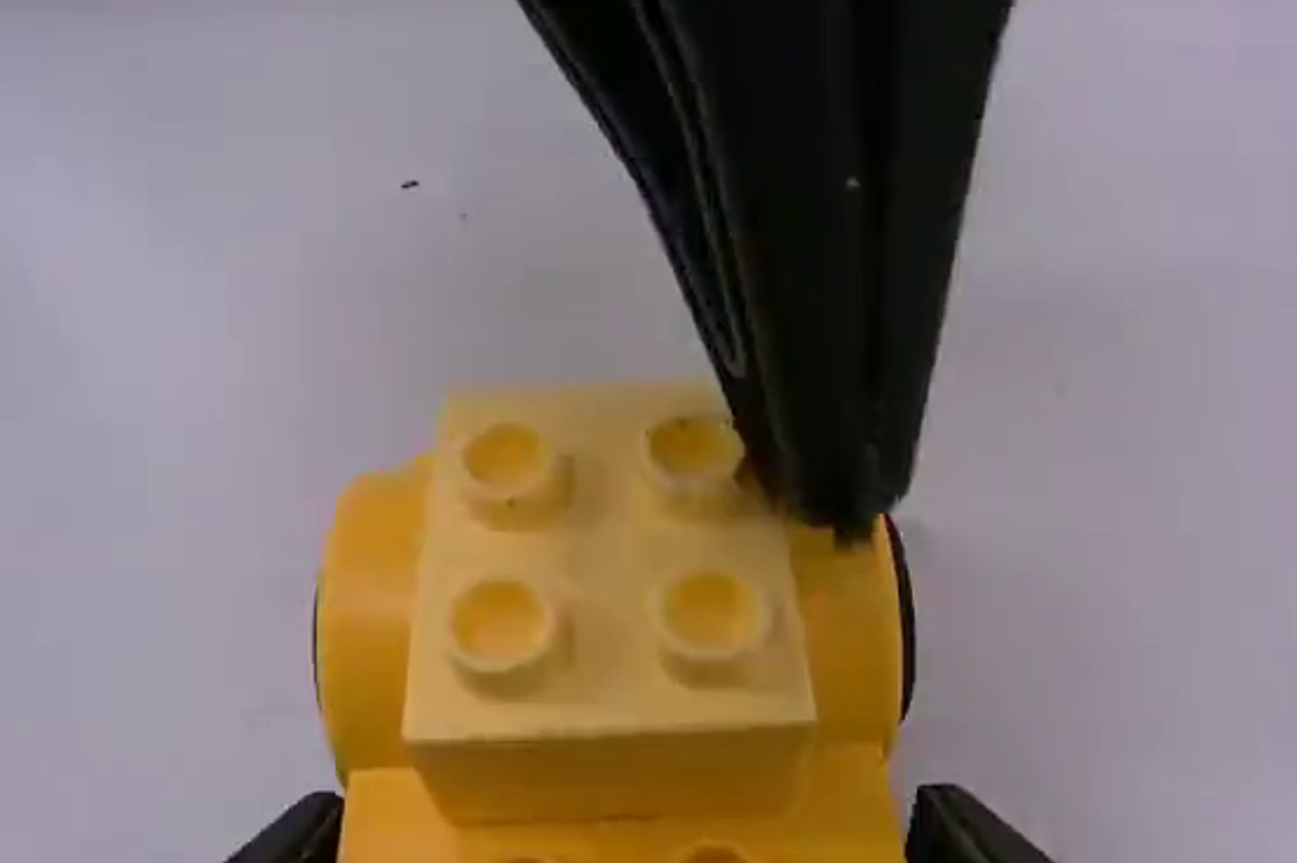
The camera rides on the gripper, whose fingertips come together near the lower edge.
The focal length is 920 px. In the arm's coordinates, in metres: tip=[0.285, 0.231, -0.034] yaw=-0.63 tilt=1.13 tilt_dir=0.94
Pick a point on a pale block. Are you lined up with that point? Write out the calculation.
Pale block: at (608, 772)
Spot straight below the gripper: (645, 843)
Offset right in the image ≈ -0.003 m
Offset up in the image ≈ -0.003 m
Image right, in the arm's axes = (cos(yaw), sin(yaw)) = (cos(-0.63), sin(-0.63)) = (0.808, -0.589)
Image up, in the arm's axes = (-sin(yaw), cos(yaw)) = (0.589, 0.808)
Move = offset right × image right + offset up × image up = -0.003 × (0.808, -0.589) + (-0.003) × (0.589, 0.808) = (-0.004, -0.001) m
Goal = tip + move = (0.285, 0.231) + (-0.004, -0.001) = (0.281, 0.230) m
Distance to move = √((-0.004)² + (-0.001)²) = 0.004 m
Lined up (within 0.02 m)? 0.004 < 0.02, so yes
